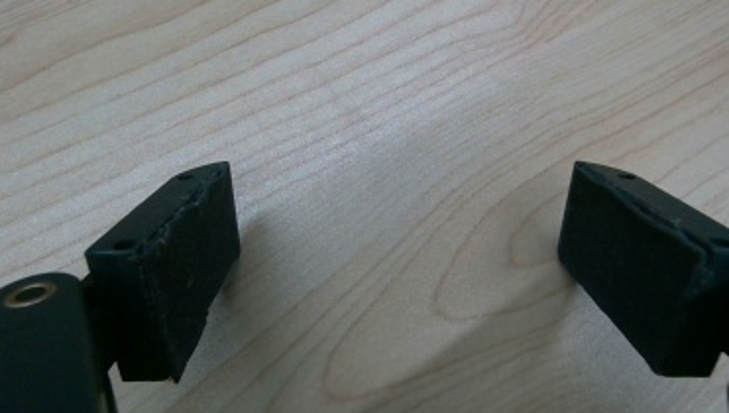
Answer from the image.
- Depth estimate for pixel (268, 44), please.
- approximately 4.8 in
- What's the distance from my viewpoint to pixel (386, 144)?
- approximately 4.4 in
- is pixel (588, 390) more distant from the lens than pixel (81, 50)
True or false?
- false
